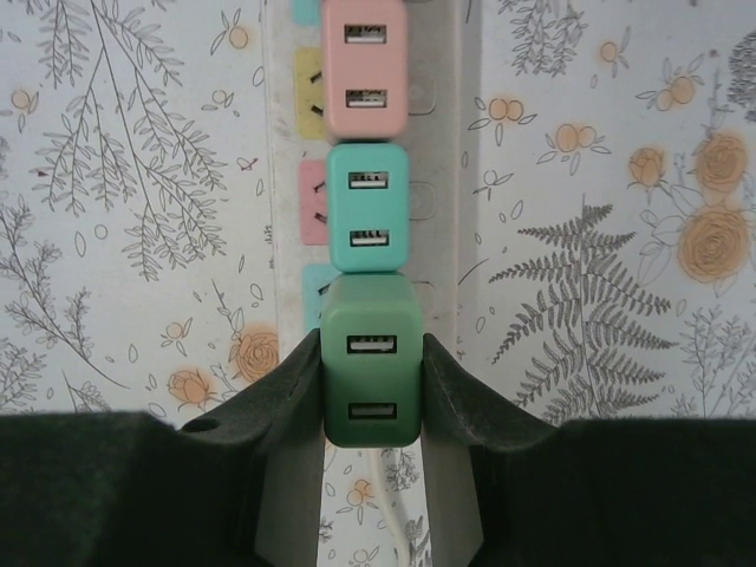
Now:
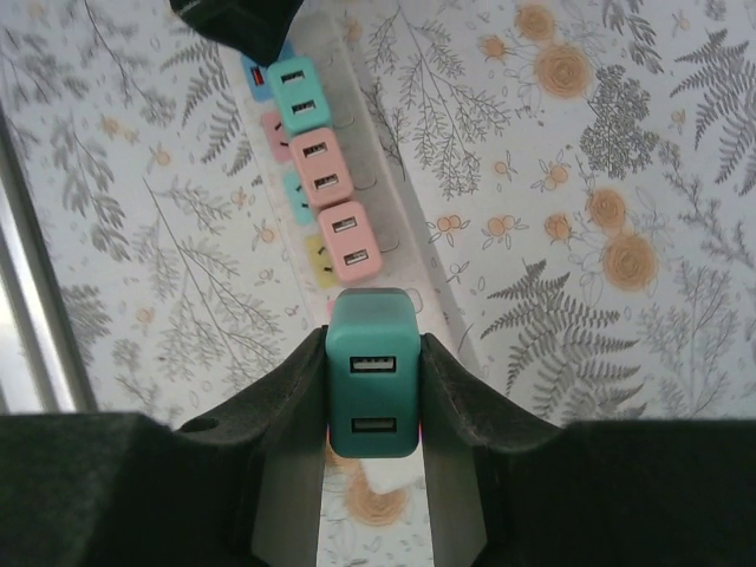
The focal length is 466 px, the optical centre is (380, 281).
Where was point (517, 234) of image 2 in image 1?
[591, 158]
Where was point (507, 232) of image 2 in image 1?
[579, 150]
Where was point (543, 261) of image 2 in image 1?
[609, 207]
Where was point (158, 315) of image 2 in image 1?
[46, 108]
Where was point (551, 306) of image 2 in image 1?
[592, 269]
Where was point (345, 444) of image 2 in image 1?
moved
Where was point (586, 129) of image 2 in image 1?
[750, 34]
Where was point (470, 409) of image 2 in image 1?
on the gripper
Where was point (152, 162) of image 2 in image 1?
out of view
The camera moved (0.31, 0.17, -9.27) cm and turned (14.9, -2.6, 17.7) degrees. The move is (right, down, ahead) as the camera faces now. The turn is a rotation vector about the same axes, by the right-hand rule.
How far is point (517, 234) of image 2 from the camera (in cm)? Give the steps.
In image 1: (591, 158)
Lens distortion: small
Corrected for the turn = (591, 158) rotated by (-14.9, 2.6, -17.7) degrees = (577, 220)
Parallax in x = 577 − 517 = 60 px
Pixels from centre = 577 − 380 = 197 px
Depth = (focal length × move right − pixels from centre × move ahead) ÷ parallax = (466 × 0.31 − 197 × (-9.27)) ÷ 60 = (144.46 − (-1826.19)) ÷ 60 = 1970.65 ÷ 60 = 32.8 cm
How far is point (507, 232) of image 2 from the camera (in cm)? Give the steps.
In image 1: (579, 150)
Lens distortion: small
Corrected for the turn = (579, 150) rotated by (-14.9, 2.6, -17.7) degrees = (563, 217)
Parallax in x = 563 − 507 = 56 px
Pixels from centre = 563 − 380 = 183 px
Depth = (focal length × move right − pixels from centre × move ahead) ÷ parallax = (466 × 0.31 − 183 × (-9.27)) ÷ 56 = (144.46 − (-1696.41)) ÷ 56 = 1840.87 ÷ 56 = 32.9 cm
